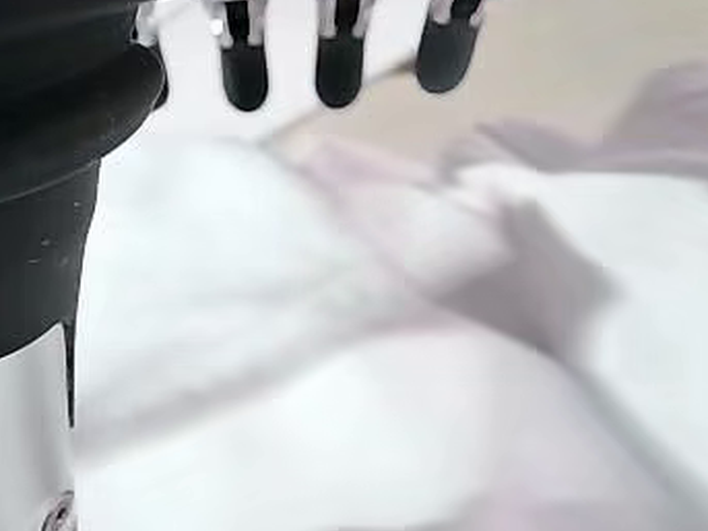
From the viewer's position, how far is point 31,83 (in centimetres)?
5.2

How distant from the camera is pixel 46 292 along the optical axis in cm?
6.5

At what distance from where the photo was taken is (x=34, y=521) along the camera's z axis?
79 millimetres

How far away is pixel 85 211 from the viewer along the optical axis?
2.59 inches

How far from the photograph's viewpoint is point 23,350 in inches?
2.60

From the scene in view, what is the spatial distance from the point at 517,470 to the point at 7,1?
0.184 metres

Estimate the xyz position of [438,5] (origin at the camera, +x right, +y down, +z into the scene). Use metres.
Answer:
(0.019, -0.061, 0.159)

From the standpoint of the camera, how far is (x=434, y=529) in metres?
0.185

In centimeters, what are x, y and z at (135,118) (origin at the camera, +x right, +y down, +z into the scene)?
(-2.2, -1.5, 6.3)

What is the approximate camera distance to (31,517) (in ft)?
0.258

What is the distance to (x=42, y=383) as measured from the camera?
71 mm

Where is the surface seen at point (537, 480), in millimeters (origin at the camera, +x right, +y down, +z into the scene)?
(50, 60, 193)

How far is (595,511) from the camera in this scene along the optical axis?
0.610ft
